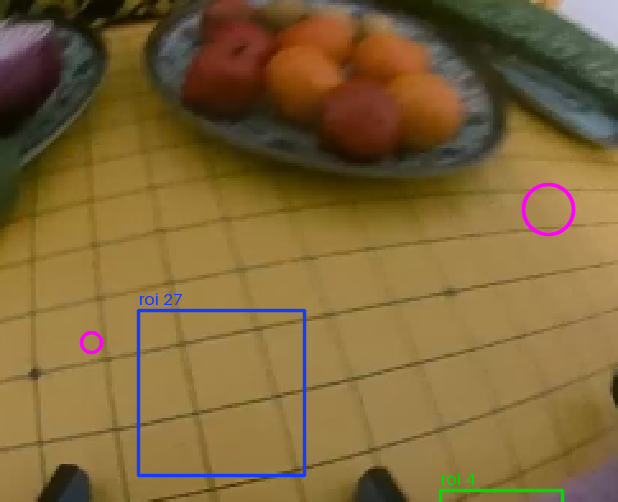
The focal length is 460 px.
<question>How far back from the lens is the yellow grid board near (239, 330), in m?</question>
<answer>0.139 metres</answer>
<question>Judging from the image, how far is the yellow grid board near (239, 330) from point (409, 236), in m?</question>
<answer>0.075 metres</answer>
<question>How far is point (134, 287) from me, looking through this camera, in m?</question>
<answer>0.142 metres</answer>
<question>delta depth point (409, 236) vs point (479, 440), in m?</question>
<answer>0.043 metres</answer>
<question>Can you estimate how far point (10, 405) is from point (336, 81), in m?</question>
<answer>0.163 metres</answer>
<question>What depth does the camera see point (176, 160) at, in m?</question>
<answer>0.179 metres</answer>
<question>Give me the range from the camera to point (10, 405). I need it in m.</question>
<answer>0.111 metres</answer>
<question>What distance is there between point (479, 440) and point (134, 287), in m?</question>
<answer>0.122 metres</answer>
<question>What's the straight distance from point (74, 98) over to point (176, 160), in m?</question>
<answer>0.059 metres</answer>
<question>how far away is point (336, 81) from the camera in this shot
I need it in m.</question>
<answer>0.175 metres</answer>
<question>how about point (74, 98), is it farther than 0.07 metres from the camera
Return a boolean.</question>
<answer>true</answer>
